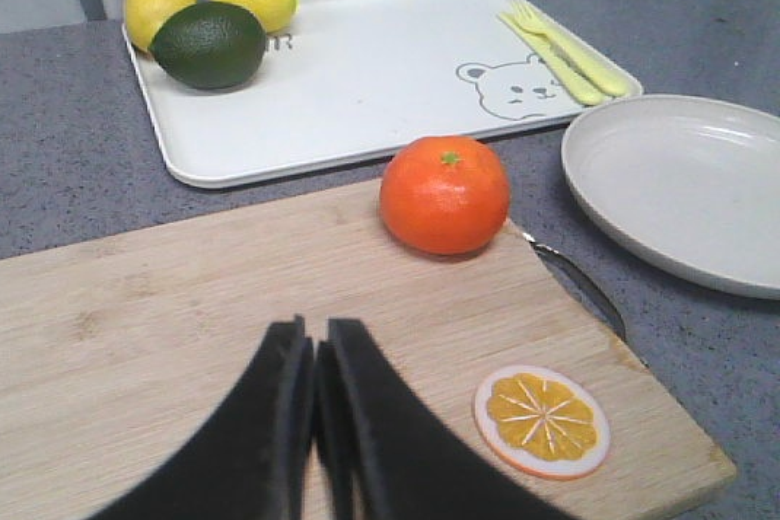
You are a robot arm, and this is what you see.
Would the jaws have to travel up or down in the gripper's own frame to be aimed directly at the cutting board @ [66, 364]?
down
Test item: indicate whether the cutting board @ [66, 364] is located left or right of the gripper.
left
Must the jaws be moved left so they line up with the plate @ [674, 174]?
nope
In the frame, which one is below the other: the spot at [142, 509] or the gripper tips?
the spot at [142, 509]
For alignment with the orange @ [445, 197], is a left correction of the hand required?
nope
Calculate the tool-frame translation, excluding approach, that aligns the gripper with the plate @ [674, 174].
24.9 centimetres right, 8.1 centimetres down
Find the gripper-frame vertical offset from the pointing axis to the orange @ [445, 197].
5.6 centimetres down
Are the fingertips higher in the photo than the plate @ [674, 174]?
nope
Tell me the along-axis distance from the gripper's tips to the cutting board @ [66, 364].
19.3 centimetres
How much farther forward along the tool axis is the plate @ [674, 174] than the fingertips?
36.5 centimetres
